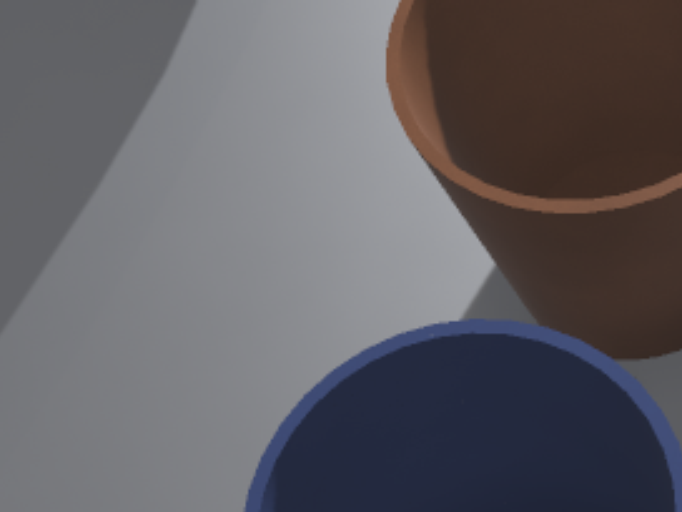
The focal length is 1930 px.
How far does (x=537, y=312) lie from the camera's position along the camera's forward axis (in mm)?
453

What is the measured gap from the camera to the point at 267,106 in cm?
52.5

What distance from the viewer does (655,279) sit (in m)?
0.41

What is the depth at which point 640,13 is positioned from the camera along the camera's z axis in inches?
17.60

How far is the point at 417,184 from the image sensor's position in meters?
0.50
